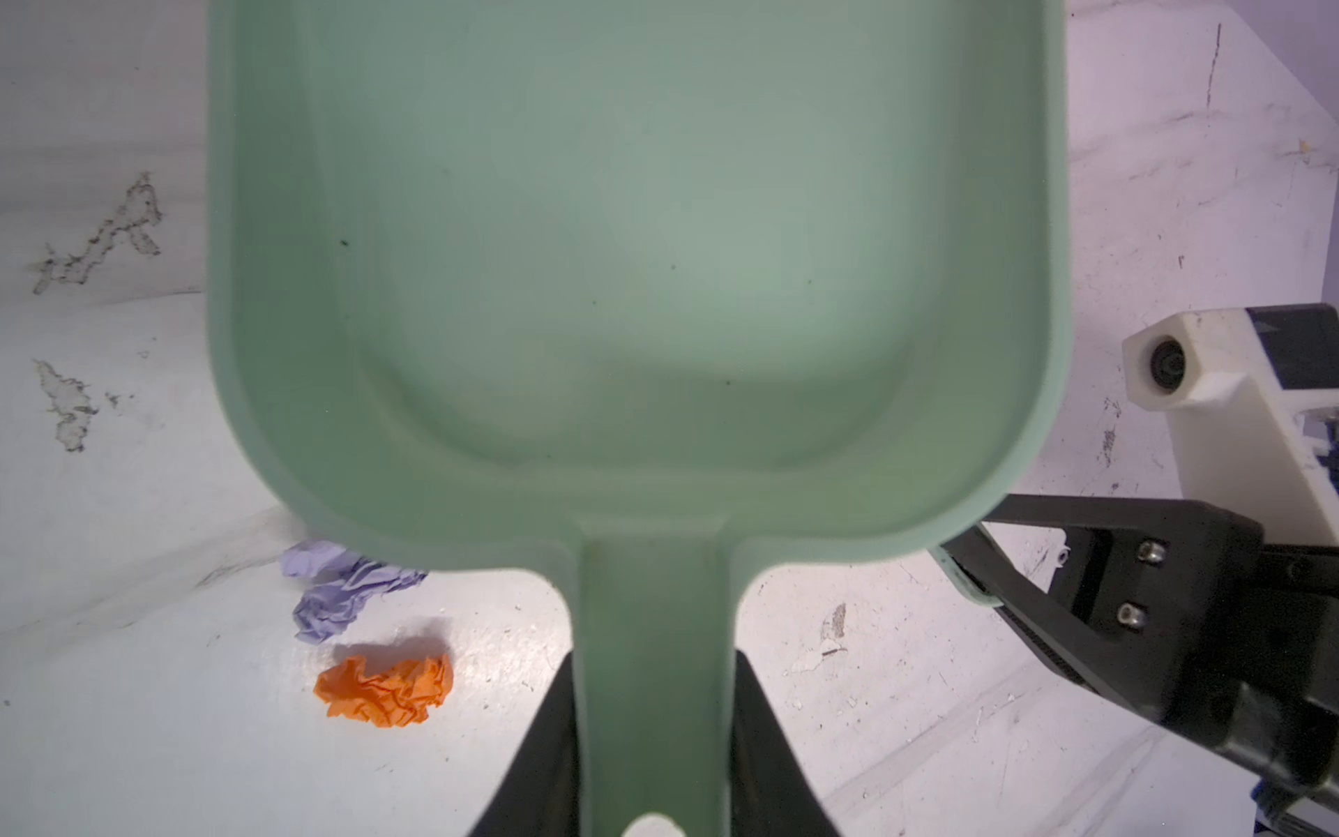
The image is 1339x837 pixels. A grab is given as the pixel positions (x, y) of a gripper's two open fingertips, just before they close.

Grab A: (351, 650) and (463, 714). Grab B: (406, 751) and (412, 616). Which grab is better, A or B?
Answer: B

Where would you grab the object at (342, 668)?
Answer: [[382, 746], [395, 624]]

